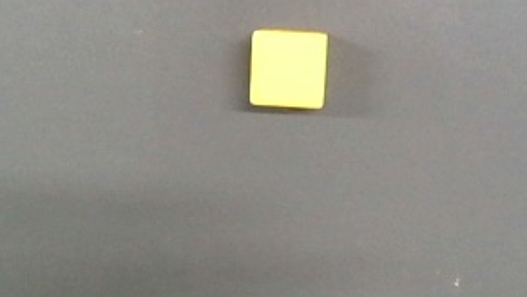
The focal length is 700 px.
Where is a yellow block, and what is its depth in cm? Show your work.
Position in the image: (288, 58)
Edges: (286, 107), (290, 31)
Apparent size = √((290 - 286)² + (107 - 31)²) = 76 px
Actual size ≈ 5.2 cm
Distance from the camera = focal length · actual size / apparent size = 700 · 5.2 / 76 = 47.9 cm
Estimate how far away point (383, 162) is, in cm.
53.5
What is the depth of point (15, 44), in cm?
52.9
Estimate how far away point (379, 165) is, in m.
0.54
